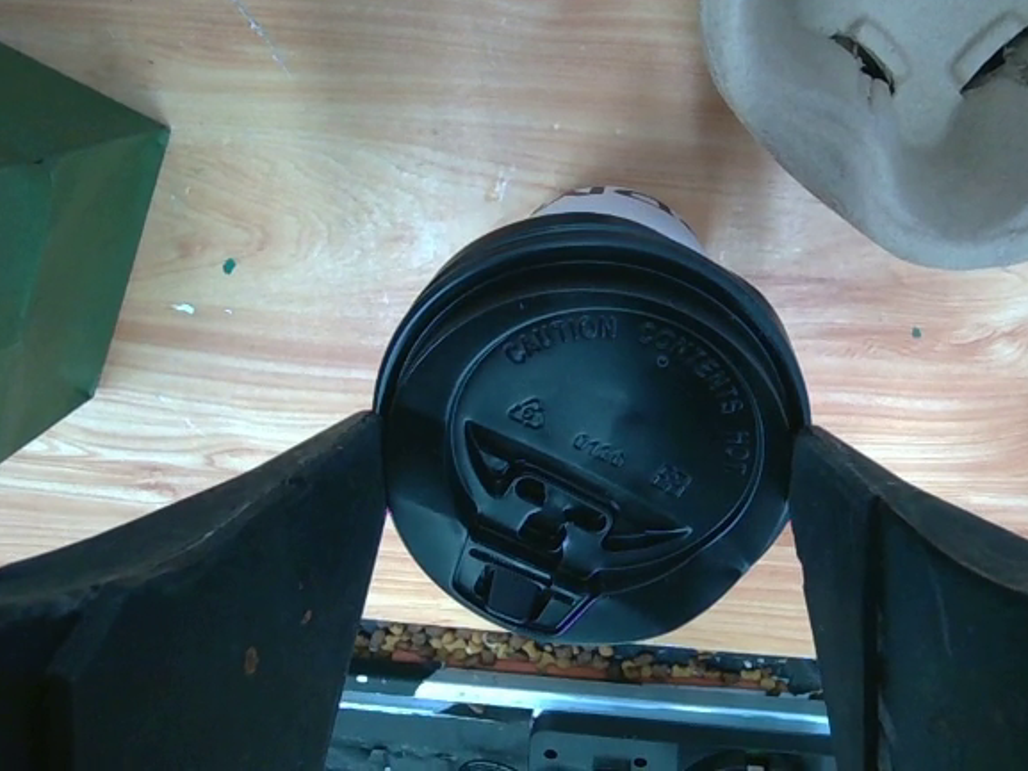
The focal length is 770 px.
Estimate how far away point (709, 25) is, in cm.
15.4
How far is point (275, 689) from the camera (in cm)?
9.8
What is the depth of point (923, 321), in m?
0.257
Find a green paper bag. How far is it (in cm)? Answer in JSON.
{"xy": [13, 157], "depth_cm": 18.3}
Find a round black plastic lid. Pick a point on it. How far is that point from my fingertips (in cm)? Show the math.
Where the fingertips would meet: pixel (587, 432), depth ≈ 14.9 cm
Round black plastic lid: pixel (590, 401), depth ≈ 13.9 cm
Ahead = object depth - fingertip depth = 13.9 - 14.9 = -1.0 cm
Right of the fingertips ≈ 0.1 cm
Down from the fingertips ≈ -0.7 cm
Distance = √(ahead² + right² + down²) = √((-1.0)² + 0.1² + (-0.7)²) = 1.2 cm
